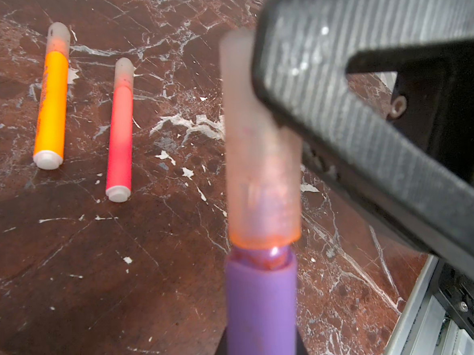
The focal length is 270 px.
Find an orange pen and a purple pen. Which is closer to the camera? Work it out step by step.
Orange pen: pixel (51, 122), depth ≈ 18.8 cm
Purple pen: pixel (260, 144), depth ≈ 4.7 cm
Comparison: 4.7 < 18.8
Closer to the camera: purple pen
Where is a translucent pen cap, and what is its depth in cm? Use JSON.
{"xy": [59, 37], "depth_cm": 22.7}
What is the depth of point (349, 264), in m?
0.272
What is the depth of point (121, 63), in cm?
24.3
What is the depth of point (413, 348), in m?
0.257
